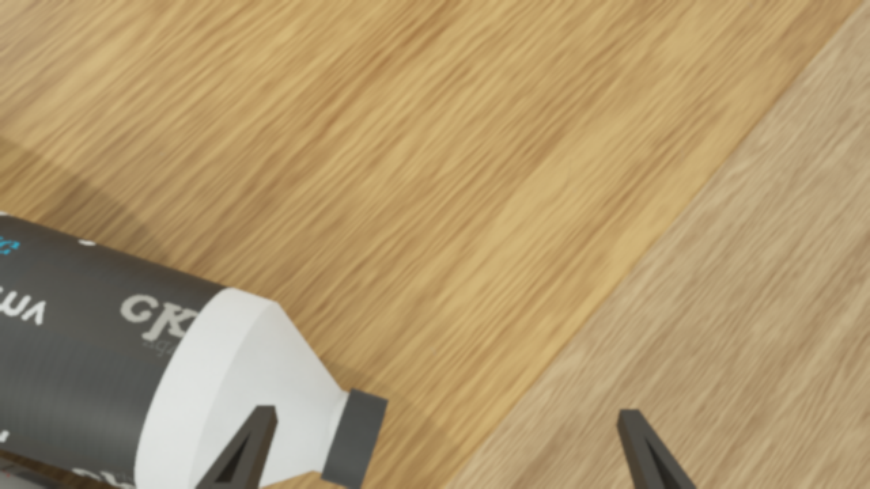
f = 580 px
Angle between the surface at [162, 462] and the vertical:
59 deg
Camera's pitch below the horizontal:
79 deg
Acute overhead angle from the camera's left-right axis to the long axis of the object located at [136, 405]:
18 deg
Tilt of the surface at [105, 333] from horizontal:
17 deg
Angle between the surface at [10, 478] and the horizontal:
79 deg
